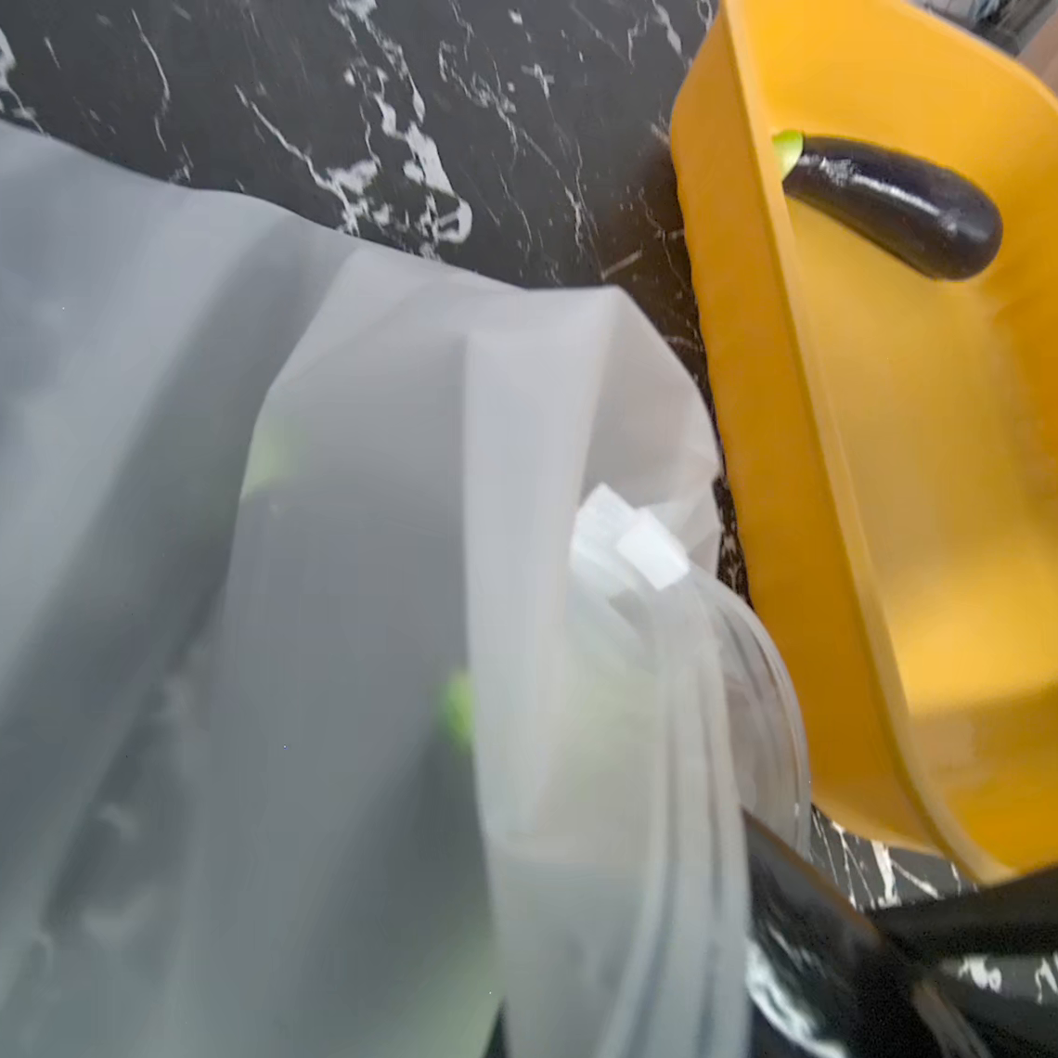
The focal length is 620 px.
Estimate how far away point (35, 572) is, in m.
0.158
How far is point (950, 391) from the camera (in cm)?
32.9
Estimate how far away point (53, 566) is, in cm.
16.0
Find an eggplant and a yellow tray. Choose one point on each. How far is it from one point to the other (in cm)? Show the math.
Eggplant: at (902, 199), depth ≈ 31.5 cm
Yellow tray: at (945, 423), depth ≈ 31.9 cm
Difference across the image ≈ 10.8 cm
Depth difference = 31.9 - 31.5 = 0.4 cm
Total distance = √(difference across the image² + depth difference²) = √(10.8² + 0.4²) = 10.8 cm
